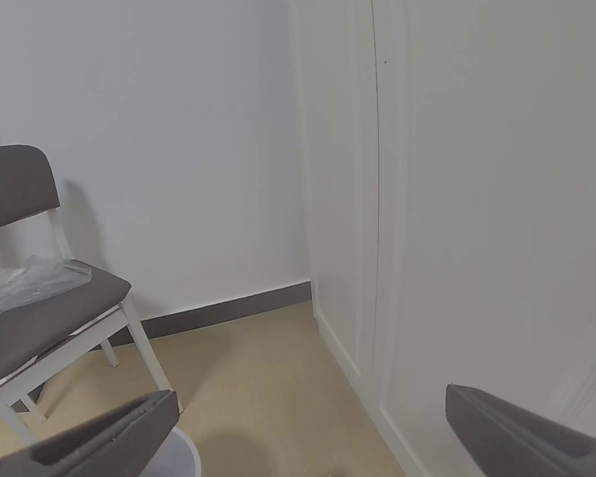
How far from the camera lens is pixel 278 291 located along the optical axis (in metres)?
1.152

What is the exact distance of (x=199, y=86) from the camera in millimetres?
798

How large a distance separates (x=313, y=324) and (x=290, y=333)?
0.096 m

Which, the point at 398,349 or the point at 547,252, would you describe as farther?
the point at 398,349

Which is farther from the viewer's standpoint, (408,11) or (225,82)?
(225,82)

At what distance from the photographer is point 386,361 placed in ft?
1.666

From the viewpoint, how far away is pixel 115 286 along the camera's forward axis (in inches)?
22.20

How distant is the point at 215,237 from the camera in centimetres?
99.2

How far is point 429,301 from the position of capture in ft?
1.163

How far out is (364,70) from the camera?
377 mm

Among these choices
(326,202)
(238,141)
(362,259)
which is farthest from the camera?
(238,141)

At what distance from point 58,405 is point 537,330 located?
49.06 inches

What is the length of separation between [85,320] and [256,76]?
0.800 m

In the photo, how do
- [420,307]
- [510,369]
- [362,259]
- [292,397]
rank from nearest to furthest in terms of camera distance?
[510,369]
[420,307]
[362,259]
[292,397]

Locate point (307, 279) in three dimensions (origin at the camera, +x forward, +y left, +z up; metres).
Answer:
(1.168, -0.036, -0.167)

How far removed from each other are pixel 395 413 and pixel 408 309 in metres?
0.266

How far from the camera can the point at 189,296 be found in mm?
1045

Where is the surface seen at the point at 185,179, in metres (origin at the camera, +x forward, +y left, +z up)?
(0.891, 0.361, 0.189)

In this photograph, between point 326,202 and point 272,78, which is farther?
point 272,78

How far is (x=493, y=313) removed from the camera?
0.252 meters

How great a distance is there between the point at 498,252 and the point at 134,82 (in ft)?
3.153

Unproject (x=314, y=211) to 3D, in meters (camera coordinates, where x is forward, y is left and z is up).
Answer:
(0.736, -0.043, 0.068)

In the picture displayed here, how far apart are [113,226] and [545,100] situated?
106.2 cm
